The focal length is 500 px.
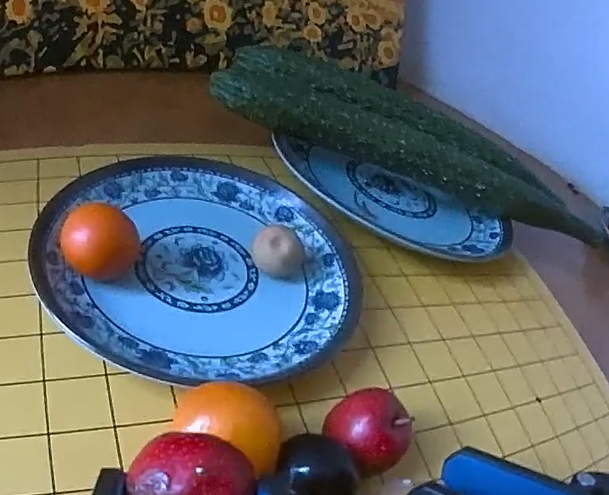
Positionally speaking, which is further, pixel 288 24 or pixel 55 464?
pixel 288 24

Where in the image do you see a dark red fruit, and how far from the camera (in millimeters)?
(191, 493), 93 millimeters

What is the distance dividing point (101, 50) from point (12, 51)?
2.98 inches

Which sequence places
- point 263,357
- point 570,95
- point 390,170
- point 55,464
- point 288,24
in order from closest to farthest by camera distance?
point 55,464 → point 263,357 → point 390,170 → point 288,24 → point 570,95

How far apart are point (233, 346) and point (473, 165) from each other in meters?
0.209

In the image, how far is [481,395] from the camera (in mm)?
225

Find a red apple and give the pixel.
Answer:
(368, 431)

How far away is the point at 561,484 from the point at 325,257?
0.502 ft

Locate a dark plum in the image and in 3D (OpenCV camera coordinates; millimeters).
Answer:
(317,475), at (6, 68, 138)

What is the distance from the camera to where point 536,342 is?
27.6 cm

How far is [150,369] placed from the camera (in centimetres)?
15.9

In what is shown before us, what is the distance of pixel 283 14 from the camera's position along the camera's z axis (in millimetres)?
446

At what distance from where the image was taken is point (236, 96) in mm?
288

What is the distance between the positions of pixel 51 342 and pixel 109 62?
11.81 inches

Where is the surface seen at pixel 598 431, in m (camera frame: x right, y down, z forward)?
(0.180, 0.091, 0.240)

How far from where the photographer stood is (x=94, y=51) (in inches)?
14.67

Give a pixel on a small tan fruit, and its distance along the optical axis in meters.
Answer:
(277, 249), 0.217 meters

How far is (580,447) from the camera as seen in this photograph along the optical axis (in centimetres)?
22.5

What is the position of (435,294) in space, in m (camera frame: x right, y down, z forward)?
(0.074, 0.023, 0.271)

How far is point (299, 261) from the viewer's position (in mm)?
225

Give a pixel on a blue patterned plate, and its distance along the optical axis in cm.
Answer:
(311,332), 20.6 cm

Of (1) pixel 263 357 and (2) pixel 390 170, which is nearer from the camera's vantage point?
(1) pixel 263 357
